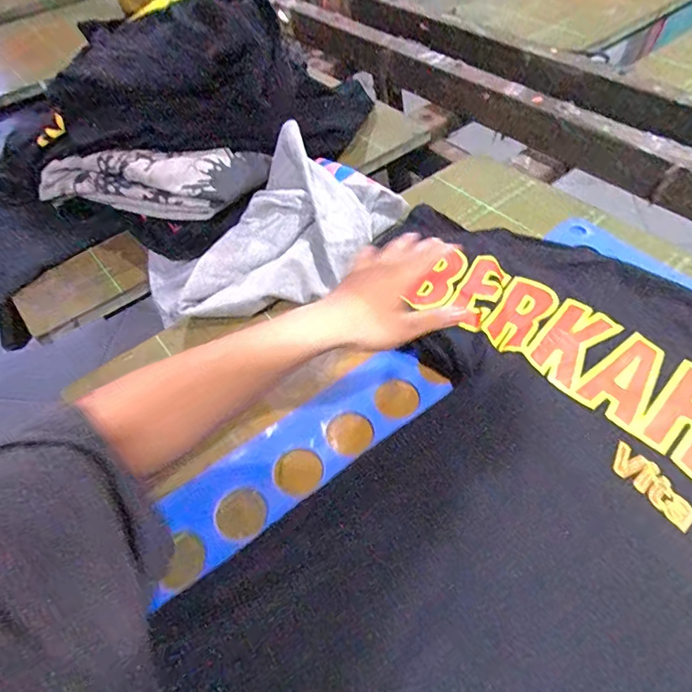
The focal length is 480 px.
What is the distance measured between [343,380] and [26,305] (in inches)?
16.29

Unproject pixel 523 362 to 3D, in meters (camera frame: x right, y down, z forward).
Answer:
(0.159, 0.015, 0.426)

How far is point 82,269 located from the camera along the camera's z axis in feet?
1.880

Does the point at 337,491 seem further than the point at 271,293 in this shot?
No

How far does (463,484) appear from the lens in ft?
1.204

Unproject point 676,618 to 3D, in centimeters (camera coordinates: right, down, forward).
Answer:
(21.9, 18.1, 31.5)

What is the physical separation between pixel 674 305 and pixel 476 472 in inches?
9.99

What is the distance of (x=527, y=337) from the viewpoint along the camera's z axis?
1.442ft

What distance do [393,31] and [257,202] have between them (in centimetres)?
55.2

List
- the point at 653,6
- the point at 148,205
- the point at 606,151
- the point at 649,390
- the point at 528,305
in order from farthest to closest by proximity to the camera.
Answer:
the point at 653,6
the point at 606,151
the point at 148,205
the point at 528,305
the point at 649,390

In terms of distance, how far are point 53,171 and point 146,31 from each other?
0.665ft

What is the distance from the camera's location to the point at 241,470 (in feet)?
1.286

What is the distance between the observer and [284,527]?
356mm

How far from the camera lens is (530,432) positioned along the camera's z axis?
0.386 m

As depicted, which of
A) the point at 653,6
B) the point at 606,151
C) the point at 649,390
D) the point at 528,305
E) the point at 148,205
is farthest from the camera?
the point at 653,6

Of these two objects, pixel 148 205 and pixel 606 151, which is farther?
pixel 606 151

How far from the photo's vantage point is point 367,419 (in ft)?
1.375

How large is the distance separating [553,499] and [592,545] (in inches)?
1.52

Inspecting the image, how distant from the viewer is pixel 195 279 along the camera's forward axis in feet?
1.597

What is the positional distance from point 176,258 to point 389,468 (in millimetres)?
355

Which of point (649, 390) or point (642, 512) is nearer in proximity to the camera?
point (642, 512)

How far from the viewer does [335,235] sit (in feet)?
1.569

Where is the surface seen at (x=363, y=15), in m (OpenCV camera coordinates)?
(0.030, -0.569, 0.821)
